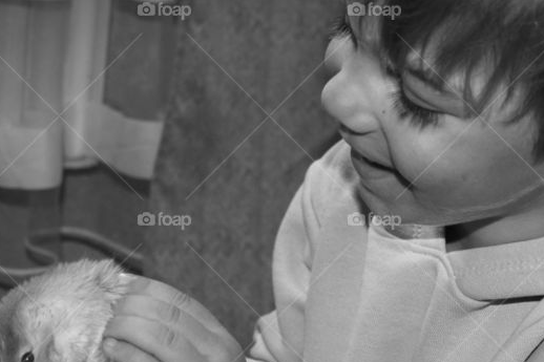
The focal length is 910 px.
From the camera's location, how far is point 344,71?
0.63 metres

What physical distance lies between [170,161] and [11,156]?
0.97 feet

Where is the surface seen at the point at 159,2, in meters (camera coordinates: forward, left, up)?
(1.29, 0.15, 0.25)

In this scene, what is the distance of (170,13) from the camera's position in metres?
1.30

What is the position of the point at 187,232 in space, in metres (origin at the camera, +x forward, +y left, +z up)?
(1.23, 0.11, -0.07)

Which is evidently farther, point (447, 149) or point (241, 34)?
point (241, 34)

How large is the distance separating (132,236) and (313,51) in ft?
1.50

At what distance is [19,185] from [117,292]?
783mm

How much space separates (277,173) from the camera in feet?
3.95

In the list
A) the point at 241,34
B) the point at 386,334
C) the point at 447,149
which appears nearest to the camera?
the point at 447,149

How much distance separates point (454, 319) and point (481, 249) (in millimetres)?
60

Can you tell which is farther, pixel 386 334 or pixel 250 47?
pixel 250 47

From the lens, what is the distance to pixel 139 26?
132cm

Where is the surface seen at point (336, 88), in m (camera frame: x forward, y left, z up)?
(0.62, -0.04, 0.06)

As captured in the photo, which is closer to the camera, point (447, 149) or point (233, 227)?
point (447, 149)

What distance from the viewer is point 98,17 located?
1.34m

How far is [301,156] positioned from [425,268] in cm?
48

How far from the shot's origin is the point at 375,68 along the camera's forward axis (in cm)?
61

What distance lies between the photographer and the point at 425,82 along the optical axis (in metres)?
0.59

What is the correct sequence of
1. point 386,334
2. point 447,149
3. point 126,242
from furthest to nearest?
point 126,242
point 386,334
point 447,149

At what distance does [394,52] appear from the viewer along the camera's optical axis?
60 centimetres

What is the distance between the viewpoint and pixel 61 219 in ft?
4.79

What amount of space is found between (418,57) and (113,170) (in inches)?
36.1
